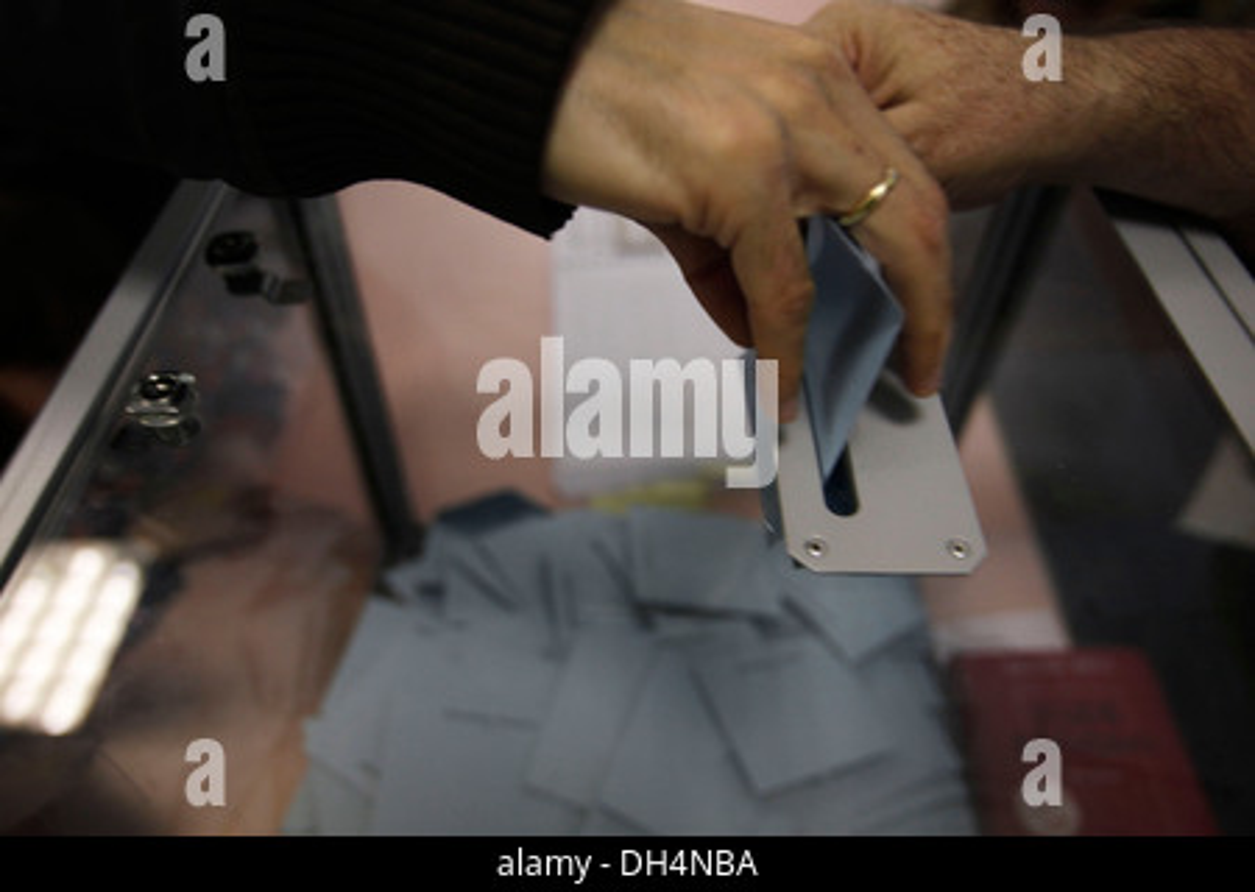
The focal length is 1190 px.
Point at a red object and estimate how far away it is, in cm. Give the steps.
Location: (1089, 740)
Edges: (955, 689), (1214, 820)
Span in the image = √((1214 - 955)² + (820 - 689)²) = 290 px
Real span ≈ 15.2 cm
Depth = focal length · real span / span in the image = 1190 · 15.2 / 290 = 62.4 cm
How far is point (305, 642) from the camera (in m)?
0.709
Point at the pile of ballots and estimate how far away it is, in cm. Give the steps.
Location: (628, 689)
Edges: (333, 684), (941, 695)
Span in the image = √((941 - 333)² + (695 - 684)²) = 608 px
Real span ≈ 34.3 cm
Depth = focal length · real span / span in the image = 1190 · 34.3 / 608 = 67.1 cm
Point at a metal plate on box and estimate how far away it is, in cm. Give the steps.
Location: (882, 494)
Edges: (773, 489), (971, 503)
Span in the image = √((971 - 773)² + (503 - 489)²) = 198 px
Real span ≈ 6.6 cm
Depth = focal length · real span / span in the image = 1190 · 6.6 / 198 = 39.7 cm
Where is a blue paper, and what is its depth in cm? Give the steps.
Location: (843, 338)
Edges: (829, 500), (846, 235)
Span in the image = √((846 - 829)² + (500 - 235)²) = 266 px
Real span ≈ 9.0 cm
Depth = focal length · real span / span in the image = 1190 · 9.0 / 266 = 40.3 cm
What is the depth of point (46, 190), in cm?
62.7
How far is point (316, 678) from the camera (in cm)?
70.2
